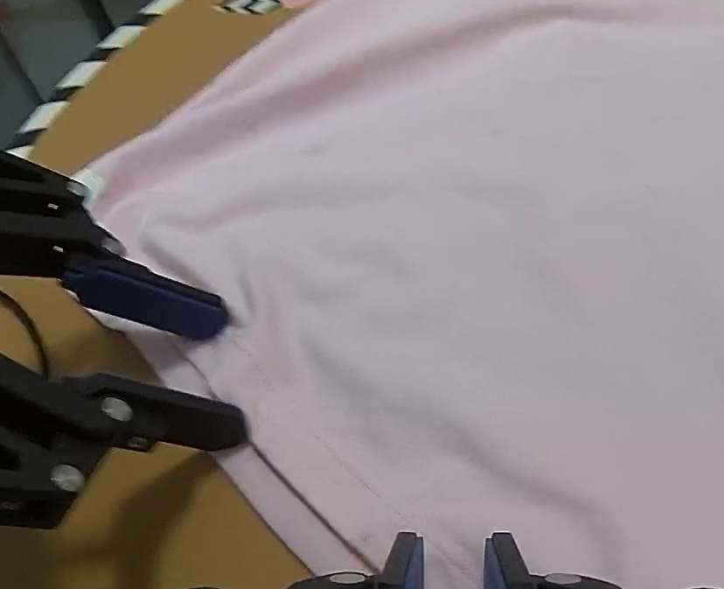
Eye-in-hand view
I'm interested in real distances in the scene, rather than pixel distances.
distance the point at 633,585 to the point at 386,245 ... 15.3 centimetres.
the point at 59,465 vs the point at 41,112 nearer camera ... The point at 59,465.
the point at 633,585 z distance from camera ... 15.6 centimetres.
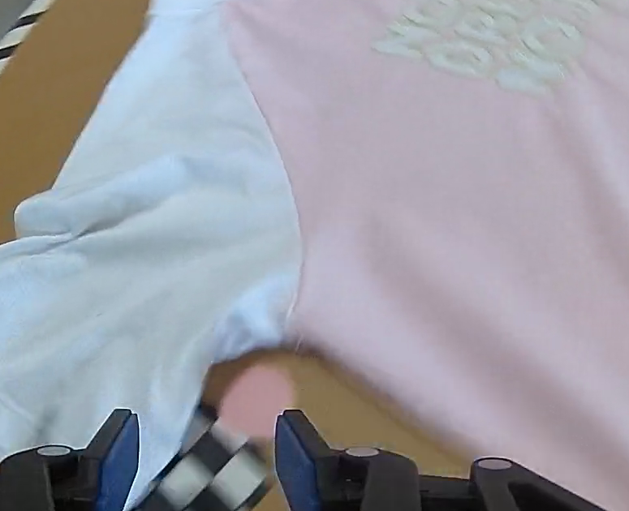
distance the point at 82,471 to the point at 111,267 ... 17.1 centimetres.
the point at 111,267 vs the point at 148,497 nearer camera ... The point at 148,497.
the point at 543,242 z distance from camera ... 20.4 centimetres.
